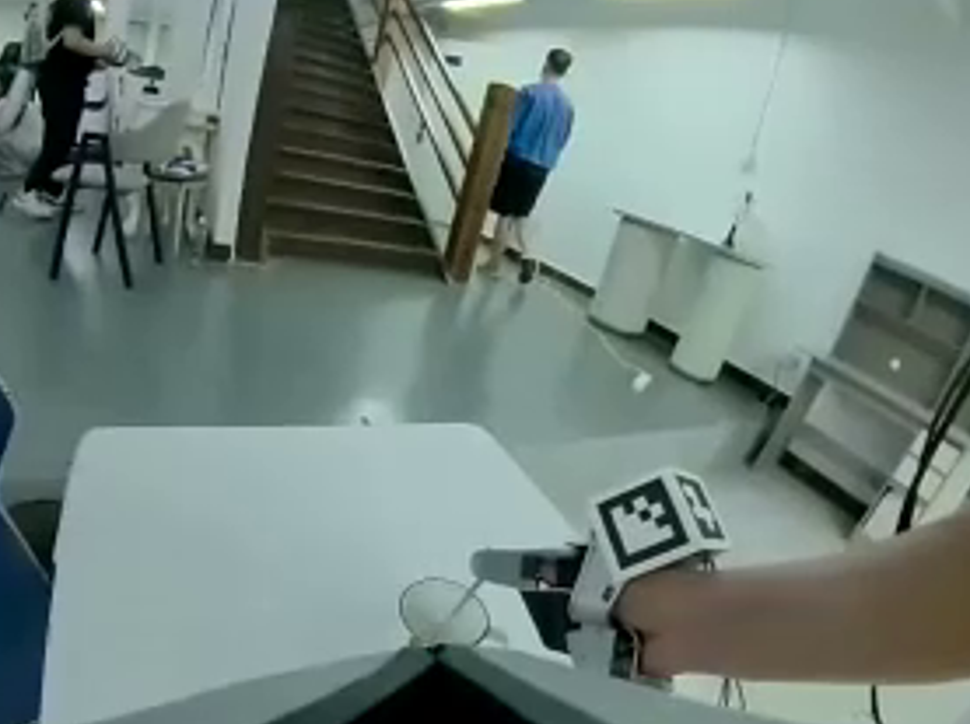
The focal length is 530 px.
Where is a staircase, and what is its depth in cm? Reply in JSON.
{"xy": [348, 152], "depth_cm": 371.2}
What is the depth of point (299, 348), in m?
2.005
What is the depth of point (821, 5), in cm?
239.6
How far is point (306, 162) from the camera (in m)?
3.406
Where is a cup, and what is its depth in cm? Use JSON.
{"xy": [439, 617], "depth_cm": 41.9}
